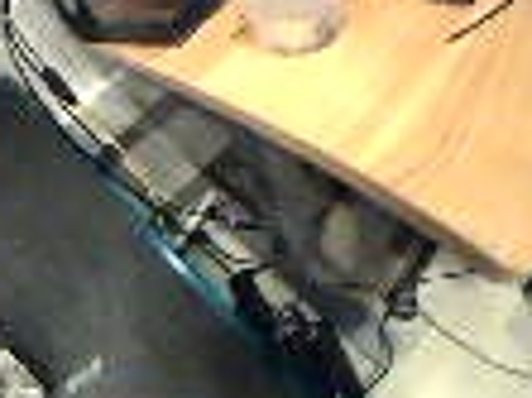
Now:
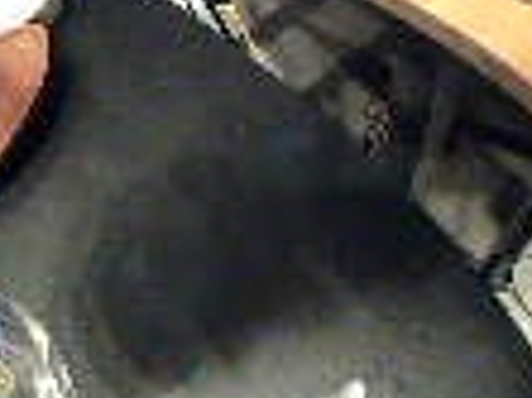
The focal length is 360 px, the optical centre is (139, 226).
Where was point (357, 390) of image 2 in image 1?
[97, 365]
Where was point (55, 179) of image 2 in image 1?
out of view
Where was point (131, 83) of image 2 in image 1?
out of view
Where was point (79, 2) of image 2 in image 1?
out of view
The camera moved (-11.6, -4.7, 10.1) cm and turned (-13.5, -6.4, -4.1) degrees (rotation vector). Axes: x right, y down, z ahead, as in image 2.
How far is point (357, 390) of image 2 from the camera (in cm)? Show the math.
In image 1: (97, 365)
Lens distortion: too large to triangulate
Depth ≈ 15.5 cm
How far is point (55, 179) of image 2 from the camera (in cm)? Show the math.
In image 1: out of view, so can't triangulate
Depth ≈ 32.9 cm
